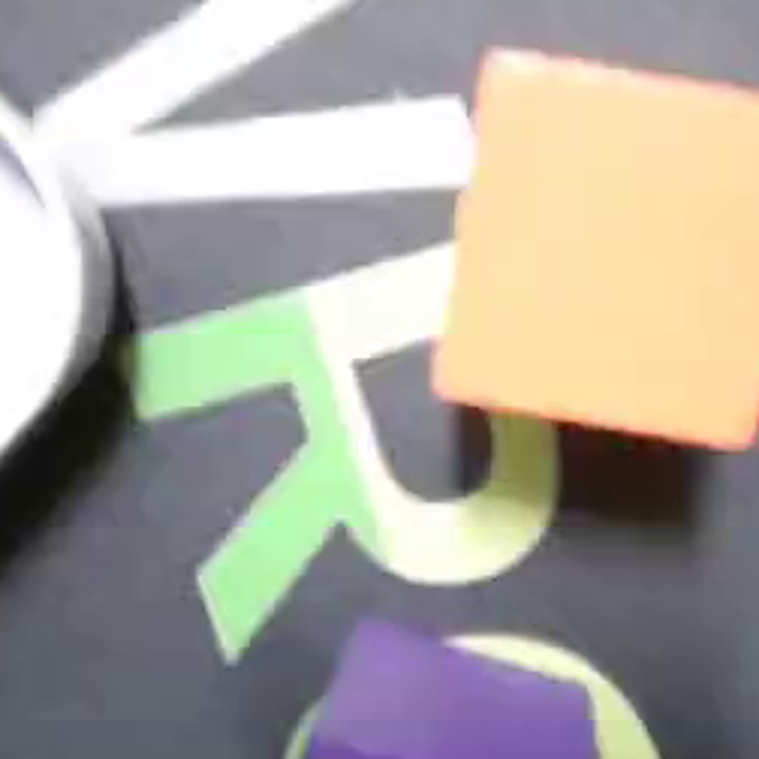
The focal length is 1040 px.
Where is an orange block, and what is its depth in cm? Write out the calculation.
Pixel: (634, 212)
Endpoints: (598, 427), (658, 77)
Apparent size = √((658 - 598)² + (427 - 77)²) = 355 px
Real size ≈ 2.5 cm
Depth = focal length × real size / apparent size = 1040 × 2.5 / 355 = 7.3 cm
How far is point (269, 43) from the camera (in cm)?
10.3
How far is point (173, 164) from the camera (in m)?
0.106
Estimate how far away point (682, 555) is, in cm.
11.0
